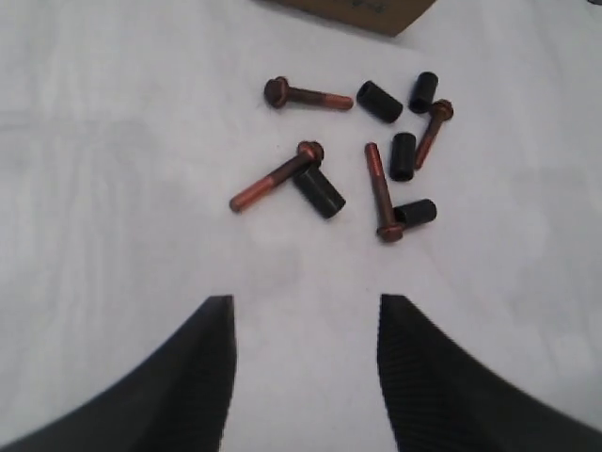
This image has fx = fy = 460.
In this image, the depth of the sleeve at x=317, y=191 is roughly 12 inches.
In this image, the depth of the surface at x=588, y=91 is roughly 23 inches.
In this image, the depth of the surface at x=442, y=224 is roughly 15 inches.
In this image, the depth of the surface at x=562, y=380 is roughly 15 inches.
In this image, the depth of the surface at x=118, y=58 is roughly 11 inches.
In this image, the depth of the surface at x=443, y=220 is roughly 15 inches.
